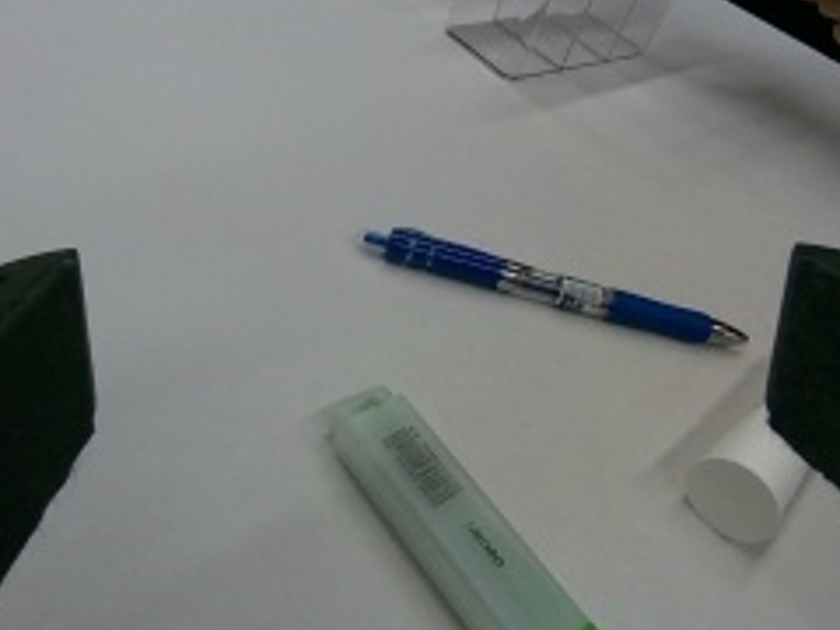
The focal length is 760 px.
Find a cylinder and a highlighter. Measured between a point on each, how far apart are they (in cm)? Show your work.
Cylinder: at (747, 488), depth: about 21.3 cm
Highlighter: at (460, 523), depth: about 19.1 cm
Difference in the image plane: about 8.4 cm
Depth difference = 21.3 - 19.1 = 2.2 cm
Total distance = sqrt(difference in the image plane^2 + depth difference^2) = sqrt(8.4^2 + 2.2^2) = 8.7 cm
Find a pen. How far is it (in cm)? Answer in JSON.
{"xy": [547, 288], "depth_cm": 28.1}
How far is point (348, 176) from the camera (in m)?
0.317
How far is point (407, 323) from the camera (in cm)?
26.1
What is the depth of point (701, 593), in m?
0.208
